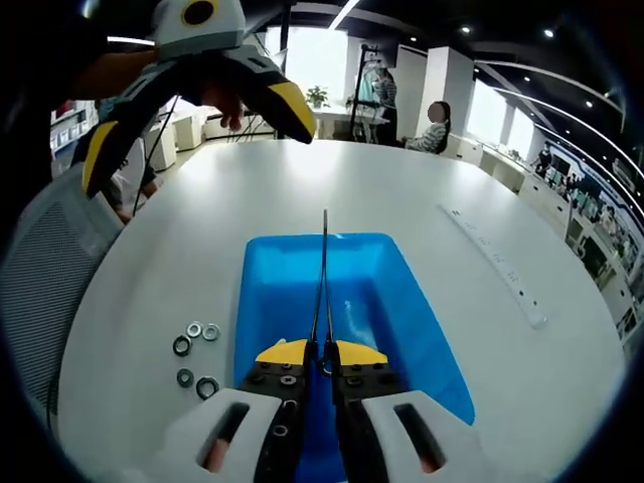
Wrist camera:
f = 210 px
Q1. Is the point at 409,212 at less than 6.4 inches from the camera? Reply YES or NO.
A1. NO

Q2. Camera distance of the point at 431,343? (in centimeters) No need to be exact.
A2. 11 centimeters

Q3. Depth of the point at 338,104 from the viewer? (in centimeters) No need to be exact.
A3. 326 centimeters

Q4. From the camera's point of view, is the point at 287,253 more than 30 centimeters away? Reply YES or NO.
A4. NO

